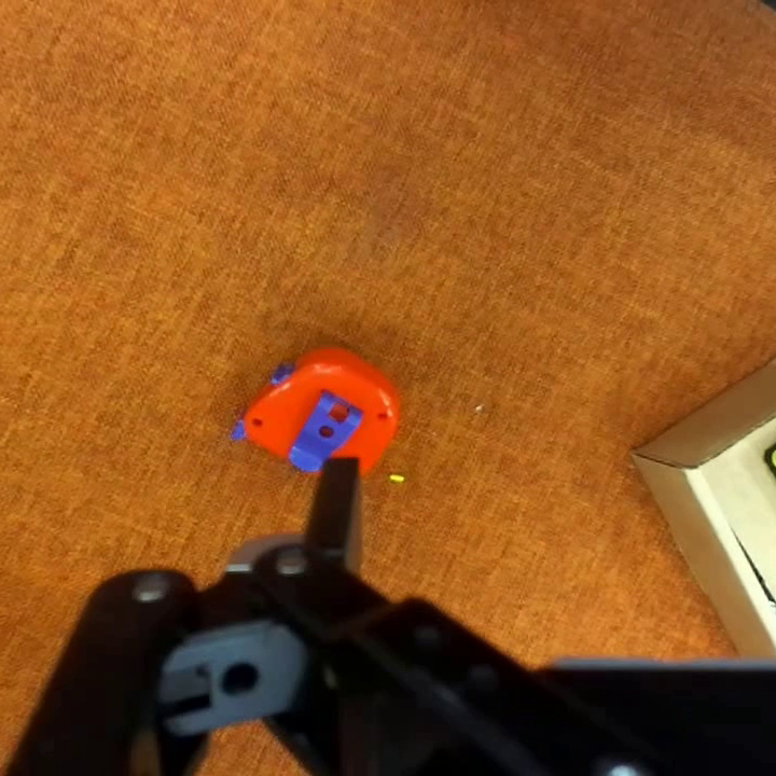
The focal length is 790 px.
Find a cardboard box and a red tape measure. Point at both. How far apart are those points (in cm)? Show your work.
Cardboard box: at (706, 539), depth ≈ 36.3 cm
Red tape measure: at (363, 409), depth ≈ 33.1 cm
Difference across the image ≈ 16.6 cm
Depth difference = 36.3 - 33.1 = 3.2 cm
Distance = √(difference across the image² + depth difference²) = √(16.6² + 3.2²) = 16.9 cm
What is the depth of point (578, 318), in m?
0.39
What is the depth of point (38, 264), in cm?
33.8
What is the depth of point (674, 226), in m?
0.40
